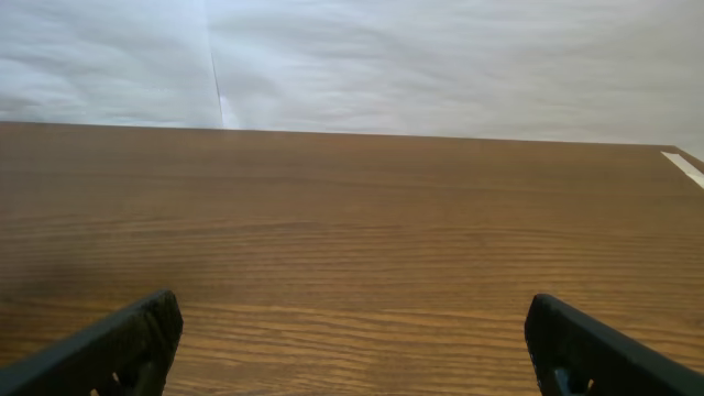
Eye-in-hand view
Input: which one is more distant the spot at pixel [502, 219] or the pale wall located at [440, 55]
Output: pale wall located at [440, 55]
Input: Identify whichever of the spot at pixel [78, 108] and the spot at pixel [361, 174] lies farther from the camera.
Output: spot at pixel [78, 108]
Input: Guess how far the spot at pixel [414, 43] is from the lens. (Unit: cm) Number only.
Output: 55.0
